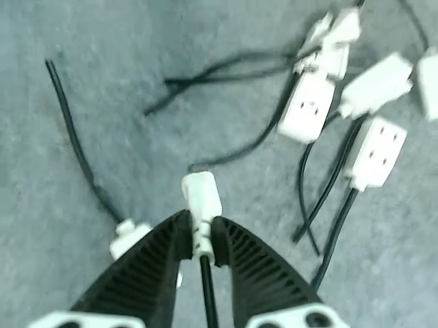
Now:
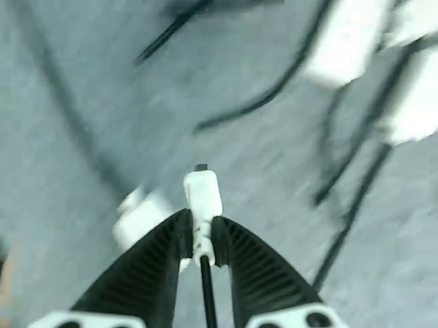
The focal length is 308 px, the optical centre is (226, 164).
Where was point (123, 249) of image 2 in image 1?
hidden
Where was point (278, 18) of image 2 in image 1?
[257, 90]
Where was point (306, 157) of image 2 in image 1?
[283, 200]
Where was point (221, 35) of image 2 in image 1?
[213, 100]
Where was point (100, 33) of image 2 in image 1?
[116, 93]
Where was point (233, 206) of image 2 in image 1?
hidden
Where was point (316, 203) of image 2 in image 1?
[294, 242]
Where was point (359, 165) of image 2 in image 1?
[329, 209]
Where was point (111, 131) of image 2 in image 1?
[115, 171]
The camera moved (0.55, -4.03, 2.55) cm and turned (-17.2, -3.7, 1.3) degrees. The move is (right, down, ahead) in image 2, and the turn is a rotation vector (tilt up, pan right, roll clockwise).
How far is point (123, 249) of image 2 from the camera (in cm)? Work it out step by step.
Match in image 1: hidden, so can't triangulate
Depth by eye ≈ 21.1 cm
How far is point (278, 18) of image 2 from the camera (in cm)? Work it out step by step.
Match in image 1: (257, 90)
Lens distortion: small
Corrected for the turn = (257, 90) rotated by (17.2, 3.7, -1.3) degrees = (280, -21)
Shift in y = -21 - 18 = -39 px
Pixels from centre = -21 - 164 = -185 px
Depth = (focal length * move down - pixels from centre * move ahead) / shift = (308 * (-4.03) - (-185) * 2.55) / (-39) = (-1241.24 - (-471.75)) / (-39) = -769.49 / (-39) = 19.7 cm
